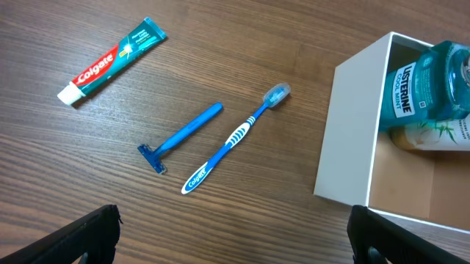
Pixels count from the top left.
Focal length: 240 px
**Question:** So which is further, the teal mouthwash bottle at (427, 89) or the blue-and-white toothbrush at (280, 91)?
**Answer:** the blue-and-white toothbrush

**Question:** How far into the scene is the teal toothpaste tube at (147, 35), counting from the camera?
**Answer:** 11.6 inches

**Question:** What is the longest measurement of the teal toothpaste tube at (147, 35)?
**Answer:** 5.6 inches

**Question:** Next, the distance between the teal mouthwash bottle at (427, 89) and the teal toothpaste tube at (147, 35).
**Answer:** 11.9 inches

